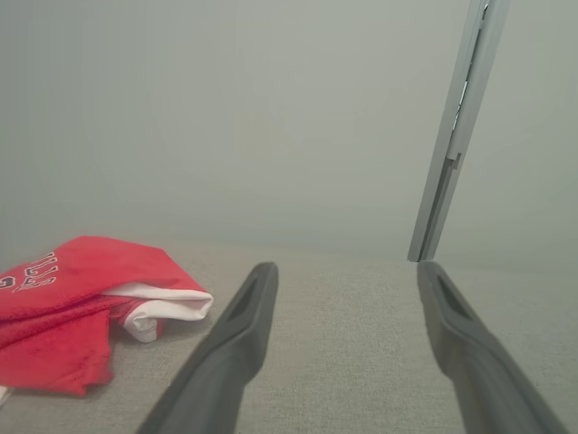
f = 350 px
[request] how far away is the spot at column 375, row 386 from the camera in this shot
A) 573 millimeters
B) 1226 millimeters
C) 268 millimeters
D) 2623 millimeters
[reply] C
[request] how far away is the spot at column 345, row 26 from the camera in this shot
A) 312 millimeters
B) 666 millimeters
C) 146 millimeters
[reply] B
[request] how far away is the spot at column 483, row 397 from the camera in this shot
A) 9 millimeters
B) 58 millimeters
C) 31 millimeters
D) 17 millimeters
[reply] B
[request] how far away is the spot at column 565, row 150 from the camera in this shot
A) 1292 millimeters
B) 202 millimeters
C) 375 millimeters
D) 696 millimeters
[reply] D
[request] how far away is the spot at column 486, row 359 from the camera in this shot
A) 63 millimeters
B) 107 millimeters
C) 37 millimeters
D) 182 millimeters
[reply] A
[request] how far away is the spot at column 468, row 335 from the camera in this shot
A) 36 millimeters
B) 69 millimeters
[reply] B
